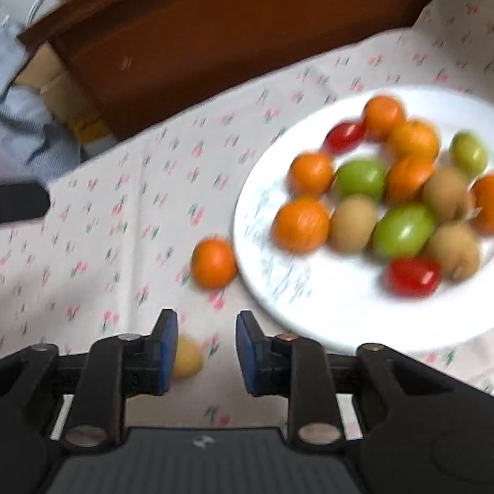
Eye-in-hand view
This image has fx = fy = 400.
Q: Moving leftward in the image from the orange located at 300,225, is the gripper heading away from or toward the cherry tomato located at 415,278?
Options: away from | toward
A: away from
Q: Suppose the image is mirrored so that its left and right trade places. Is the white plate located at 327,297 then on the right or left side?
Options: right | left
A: left
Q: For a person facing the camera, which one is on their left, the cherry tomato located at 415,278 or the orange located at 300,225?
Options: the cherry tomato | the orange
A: the cherry tomato
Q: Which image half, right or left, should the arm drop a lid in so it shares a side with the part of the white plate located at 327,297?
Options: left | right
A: right
